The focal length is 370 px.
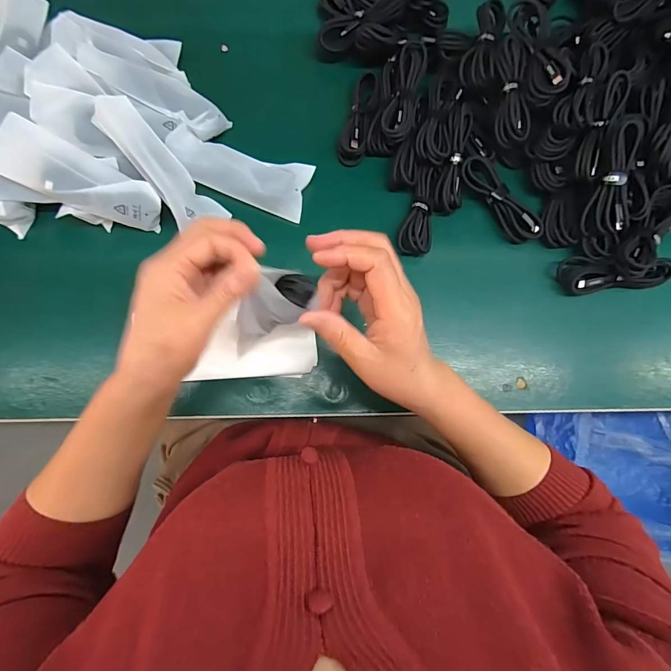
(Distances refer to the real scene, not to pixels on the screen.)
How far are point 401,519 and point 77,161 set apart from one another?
419mm

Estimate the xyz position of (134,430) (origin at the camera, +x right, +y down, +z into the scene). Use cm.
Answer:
(-14.1, 6.6, 26.1)

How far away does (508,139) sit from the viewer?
39.7 cm

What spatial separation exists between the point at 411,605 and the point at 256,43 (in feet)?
1.88

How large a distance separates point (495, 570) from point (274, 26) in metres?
0.59

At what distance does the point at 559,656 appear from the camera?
181 millimetres

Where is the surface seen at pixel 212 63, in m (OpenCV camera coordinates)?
(-0.147, -0.328, 0.423)

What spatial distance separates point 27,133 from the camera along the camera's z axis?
330 millimetres

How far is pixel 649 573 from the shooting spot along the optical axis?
27.1cm

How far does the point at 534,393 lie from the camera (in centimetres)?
40.4

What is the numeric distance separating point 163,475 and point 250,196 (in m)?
0.35

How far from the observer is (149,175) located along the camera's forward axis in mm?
353

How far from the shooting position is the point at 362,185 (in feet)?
1.42

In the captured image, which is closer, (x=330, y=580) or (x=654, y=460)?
(x=330, y=580)

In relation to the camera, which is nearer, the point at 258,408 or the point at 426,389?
the point at 426,389

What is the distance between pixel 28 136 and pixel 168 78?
0.15 meters

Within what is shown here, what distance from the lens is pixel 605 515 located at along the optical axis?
31.5cm

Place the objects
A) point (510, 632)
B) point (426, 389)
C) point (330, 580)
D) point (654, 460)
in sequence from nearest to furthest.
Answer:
point (510, 632) < point (330, 580) < point (426, 389) < point (654, 460)

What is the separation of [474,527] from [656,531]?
108.3cm

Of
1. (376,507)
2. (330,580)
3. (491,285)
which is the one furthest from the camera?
(491,285)

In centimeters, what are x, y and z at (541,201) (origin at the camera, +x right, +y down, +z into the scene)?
(23.4, -15.4, 42.9)

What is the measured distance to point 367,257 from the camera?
0.789 feet

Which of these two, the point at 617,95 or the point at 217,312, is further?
the point at 617,95
